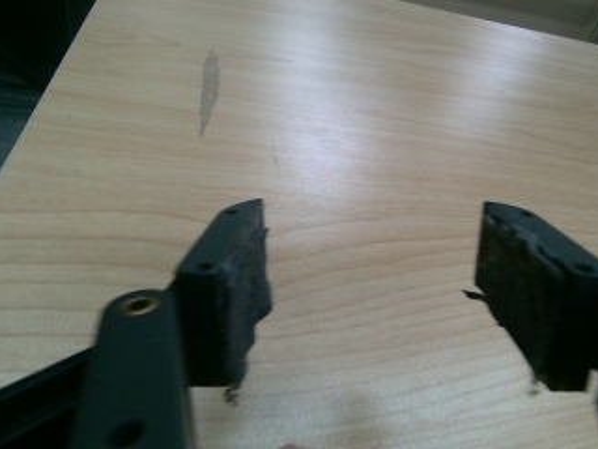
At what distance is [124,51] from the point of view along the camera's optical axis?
23.6 cm

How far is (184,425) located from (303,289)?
4.01 inches

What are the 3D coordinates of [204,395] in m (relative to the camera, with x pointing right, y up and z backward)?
(-0.027, -0.049, -0.118)

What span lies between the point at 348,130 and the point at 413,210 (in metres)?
0.065

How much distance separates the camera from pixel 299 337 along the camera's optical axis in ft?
0.442

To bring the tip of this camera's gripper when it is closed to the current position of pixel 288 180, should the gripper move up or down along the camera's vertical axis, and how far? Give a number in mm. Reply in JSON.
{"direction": "up", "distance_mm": 22}

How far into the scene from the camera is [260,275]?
0.096 metres

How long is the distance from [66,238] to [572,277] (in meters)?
0.149

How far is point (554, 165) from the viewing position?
9.82 inches

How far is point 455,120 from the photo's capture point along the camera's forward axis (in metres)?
0.264

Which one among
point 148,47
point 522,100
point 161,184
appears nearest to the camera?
point 161,184

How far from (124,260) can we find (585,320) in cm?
13.3

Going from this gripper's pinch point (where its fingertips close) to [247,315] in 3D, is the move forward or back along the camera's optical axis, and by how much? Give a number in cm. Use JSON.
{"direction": "back", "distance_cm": 2.5}

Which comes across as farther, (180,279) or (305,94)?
(305,94)

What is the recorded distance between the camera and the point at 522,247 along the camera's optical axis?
0.267ft

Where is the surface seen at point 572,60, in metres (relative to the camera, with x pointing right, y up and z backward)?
(0.306, 0.183, -0.426)

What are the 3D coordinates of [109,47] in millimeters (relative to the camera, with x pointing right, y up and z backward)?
(-105, 99, -235)

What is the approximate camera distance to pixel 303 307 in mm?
143

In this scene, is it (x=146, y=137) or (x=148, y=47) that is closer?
(x=146, y=137)

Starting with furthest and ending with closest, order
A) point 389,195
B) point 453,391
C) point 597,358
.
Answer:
point 389,195 > point 453,391 > point 597,358

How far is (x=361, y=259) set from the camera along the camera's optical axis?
16.4 cm

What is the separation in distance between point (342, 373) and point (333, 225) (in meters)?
0.065

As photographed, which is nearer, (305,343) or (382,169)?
(305,343)

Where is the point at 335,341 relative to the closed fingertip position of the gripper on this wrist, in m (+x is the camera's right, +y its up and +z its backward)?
(-0.007, -0.037, -0.026)

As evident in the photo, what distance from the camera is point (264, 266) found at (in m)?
0.098

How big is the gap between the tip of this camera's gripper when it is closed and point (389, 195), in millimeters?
90

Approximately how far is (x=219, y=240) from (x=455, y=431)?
9.7 cm
